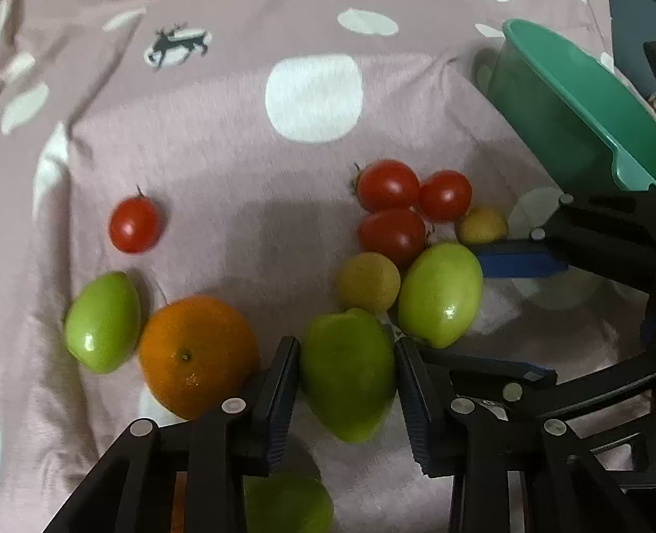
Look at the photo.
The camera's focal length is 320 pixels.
[INFO] depth of point (567, 285) (millimetres): 135
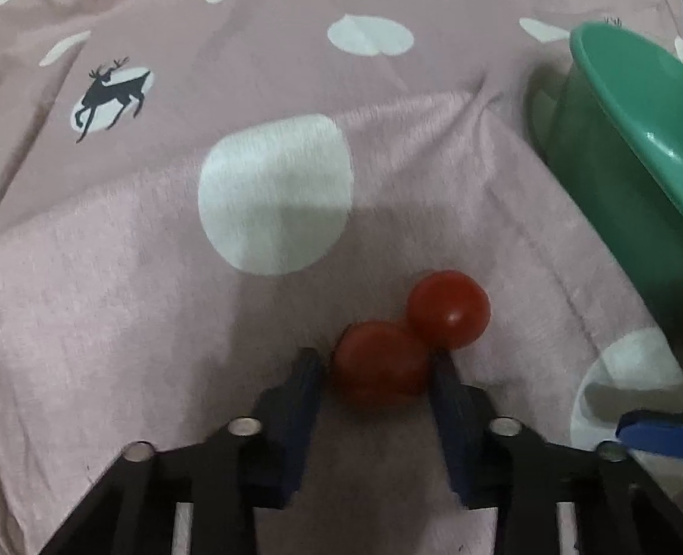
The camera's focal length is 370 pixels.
[INFO] depth of point (277, 529) (millimetres): 102
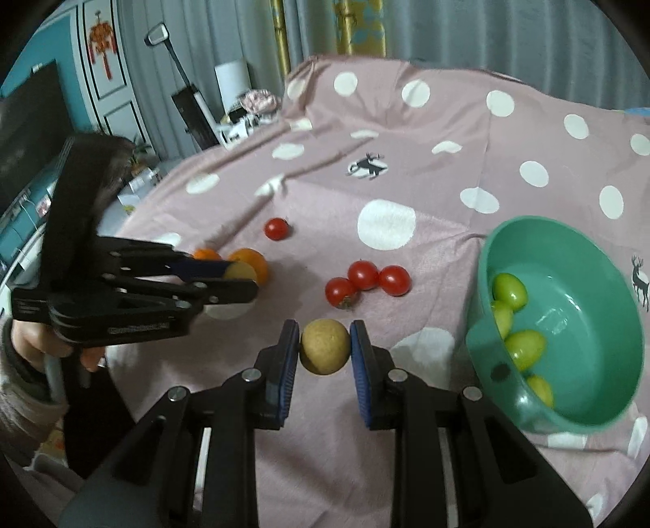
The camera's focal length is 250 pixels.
[INFO] depth of point (360, 101) (millimetres): 527
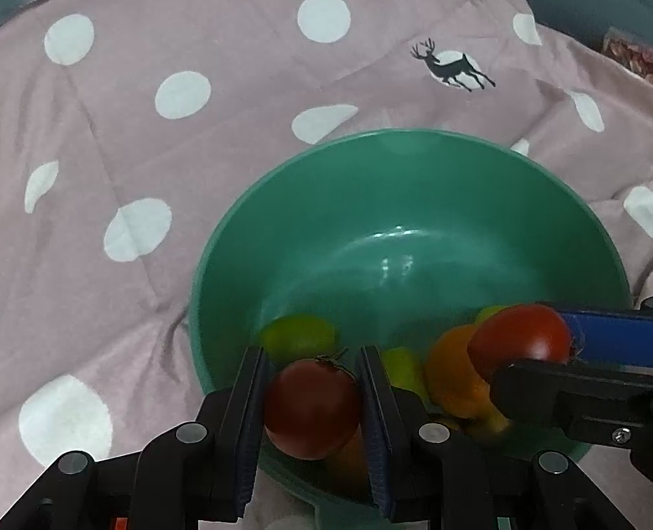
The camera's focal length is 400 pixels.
[INFO] depth of point (294, 521) (millimetres): 148
